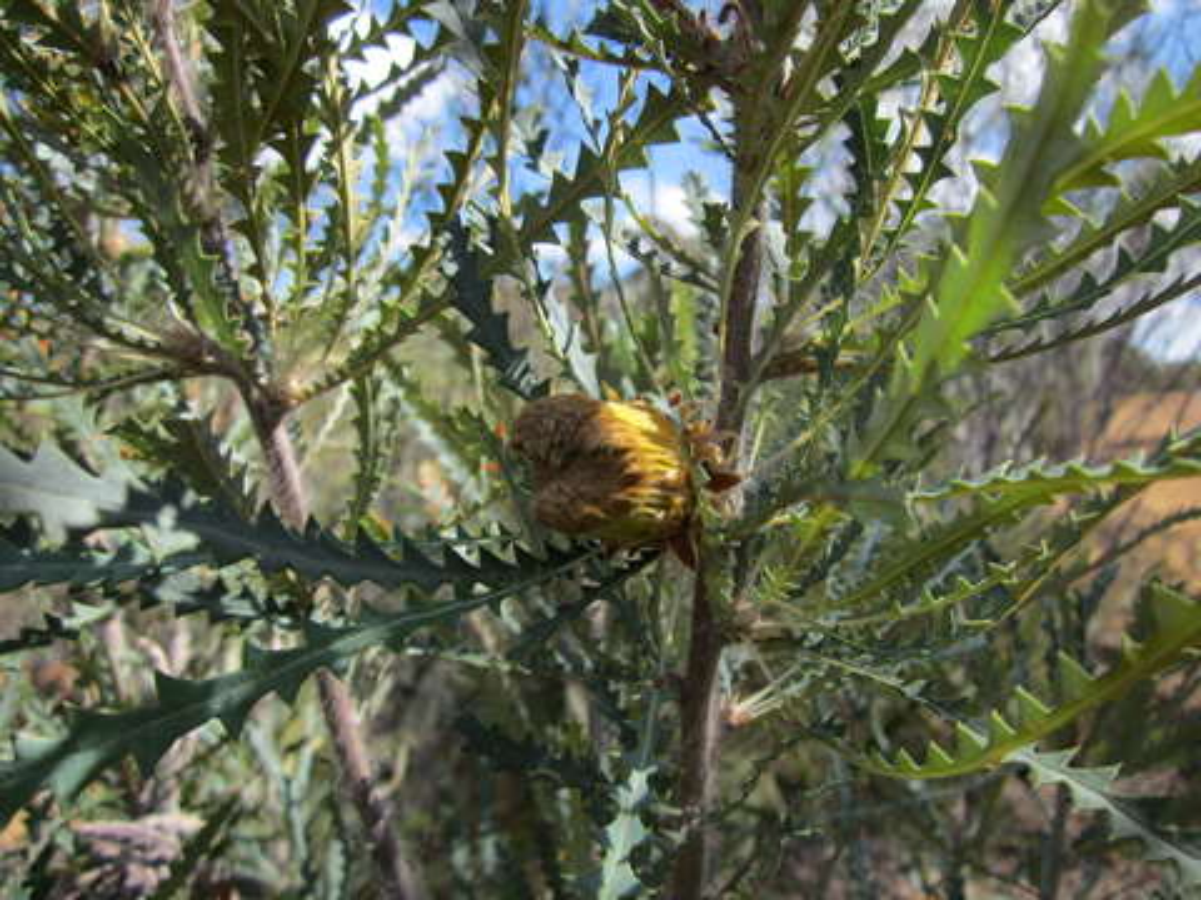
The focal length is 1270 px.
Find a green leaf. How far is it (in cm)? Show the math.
Location: (489, 321)
Edges: (451, 226), (529, 398)
Span in the image = √((529 − 451)² + (398 − 226)²) = 189 px
True span ≈ 4.9 cm
Distance = focal length × true span ÷ span in the image = 1270 × 4.9 ÷ 189 = 32.9 cm
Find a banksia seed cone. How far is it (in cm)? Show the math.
Location: (606, 468)
Edges: (519, 421), (689, 516)
Span in the image = √((689 − 519)² + (516 − 421)²) = 195 px
True span ≈ 4.5 cm
Distance = focal length × true span ÷ span in the image = 1270 × 4.5 ÷ 195 = 29.3 cm
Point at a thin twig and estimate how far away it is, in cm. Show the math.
Location: (706, 608)
Edges: (691, 893), (736, 38)
Span in the image = √((736 − 691)² + (893 − 38)²) = 856 px
True span ≈ 23.4 cm
Distance = focal length × true span ÷ span in the image = 1270 × 23.4 ÷ 856 = 34.7 cm
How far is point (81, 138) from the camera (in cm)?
37.6
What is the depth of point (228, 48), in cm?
31.7
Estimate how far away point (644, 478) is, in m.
0.29
